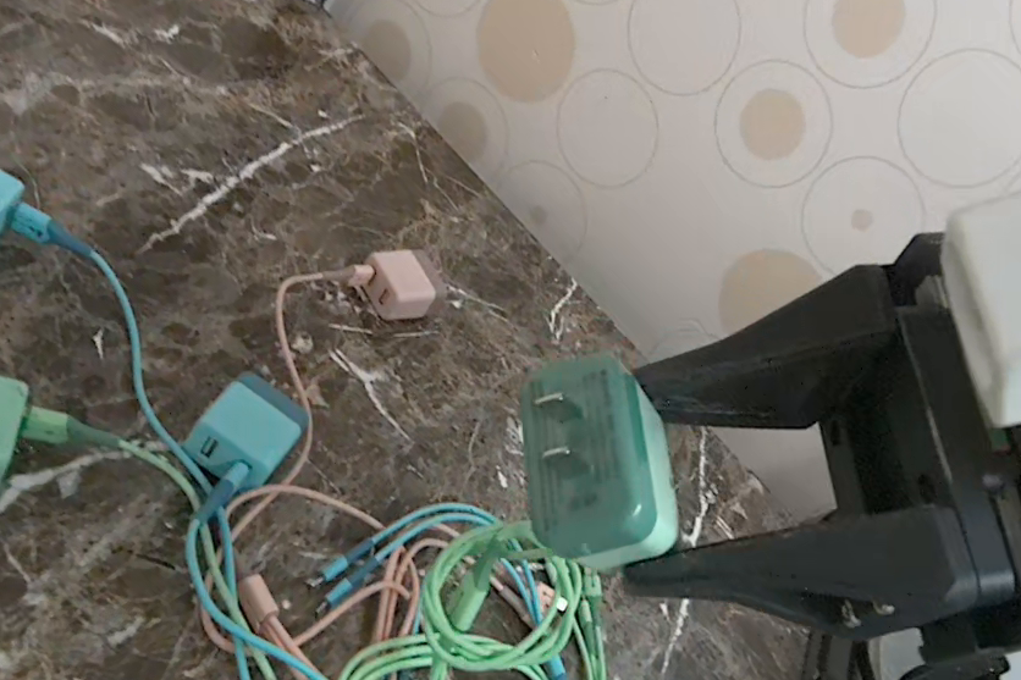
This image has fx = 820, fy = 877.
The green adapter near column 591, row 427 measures 1.3 inches across.
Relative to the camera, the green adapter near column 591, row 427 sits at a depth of 7.6 inches.
